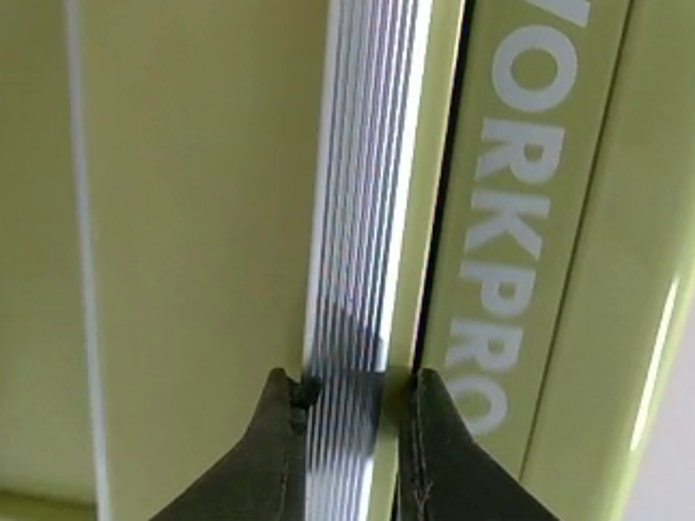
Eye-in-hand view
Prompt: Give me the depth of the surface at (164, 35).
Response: 0.132 meters.

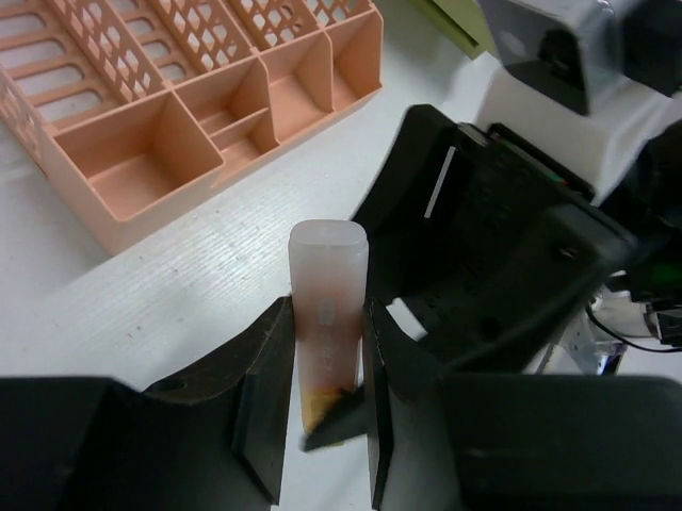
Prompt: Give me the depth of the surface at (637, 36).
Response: 0.107 meters.

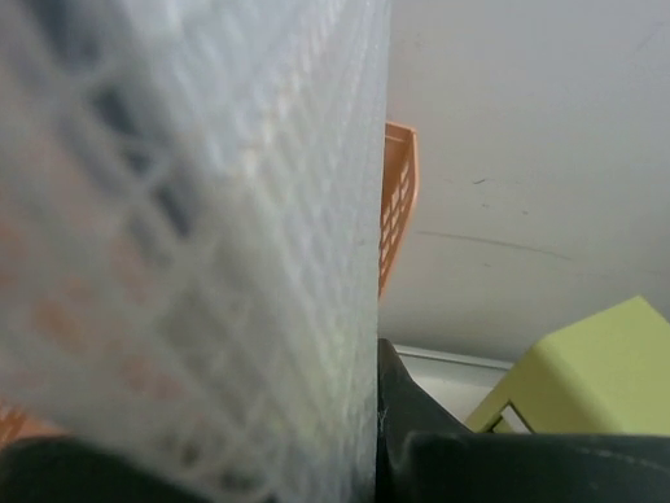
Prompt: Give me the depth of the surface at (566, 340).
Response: 0.374 meters.

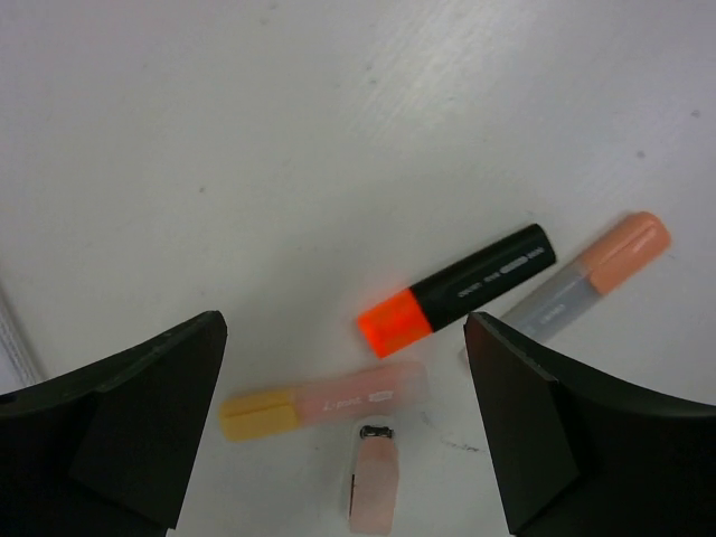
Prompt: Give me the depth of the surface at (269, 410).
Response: 0.231 meters.

